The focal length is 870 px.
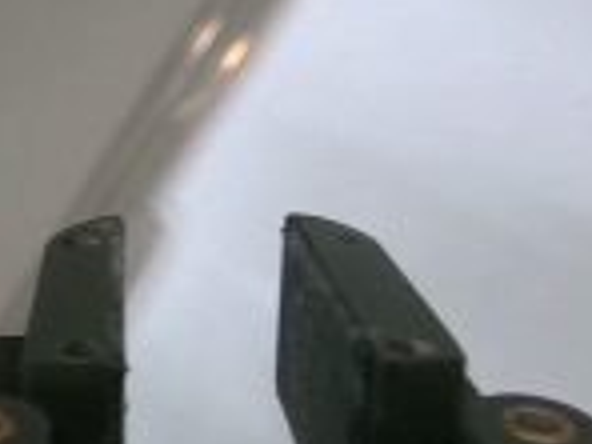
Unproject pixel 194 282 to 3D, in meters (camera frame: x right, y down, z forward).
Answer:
(-0.018, 0.011, 0.154)

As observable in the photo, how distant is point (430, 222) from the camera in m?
0.144

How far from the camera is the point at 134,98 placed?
172 mm

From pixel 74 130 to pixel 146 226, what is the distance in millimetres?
30

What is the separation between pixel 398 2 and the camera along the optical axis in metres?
0.160

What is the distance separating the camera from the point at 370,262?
0.293 ft

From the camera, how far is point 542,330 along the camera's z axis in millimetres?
132

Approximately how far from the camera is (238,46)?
16.8 cm

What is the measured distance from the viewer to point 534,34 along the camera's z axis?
0.490ft

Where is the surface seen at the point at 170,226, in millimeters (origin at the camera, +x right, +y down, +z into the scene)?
(-23, 1, 159)

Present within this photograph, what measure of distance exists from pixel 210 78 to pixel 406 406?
10.5 cm

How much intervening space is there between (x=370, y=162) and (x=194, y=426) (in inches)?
2.09

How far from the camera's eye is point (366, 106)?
15.5cm

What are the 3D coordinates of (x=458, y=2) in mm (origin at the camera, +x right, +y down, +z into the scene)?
(27, -37, 156)

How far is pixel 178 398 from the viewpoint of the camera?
14.7 cm

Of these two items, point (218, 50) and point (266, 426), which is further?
point (218, 50)

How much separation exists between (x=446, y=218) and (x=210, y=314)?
42 mm

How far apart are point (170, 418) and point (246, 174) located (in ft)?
0.149
